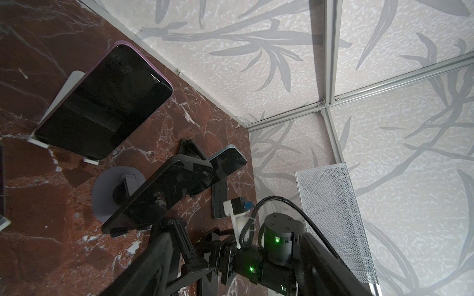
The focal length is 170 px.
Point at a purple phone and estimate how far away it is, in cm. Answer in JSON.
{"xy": [120, 91], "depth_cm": 18.5}
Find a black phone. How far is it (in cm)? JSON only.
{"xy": [227, 159], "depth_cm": 33.1}
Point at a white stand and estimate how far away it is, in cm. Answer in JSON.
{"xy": [76, 73], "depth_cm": 23.9}
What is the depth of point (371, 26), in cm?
43.1
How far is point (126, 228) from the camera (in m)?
0.23
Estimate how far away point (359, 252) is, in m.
0.57
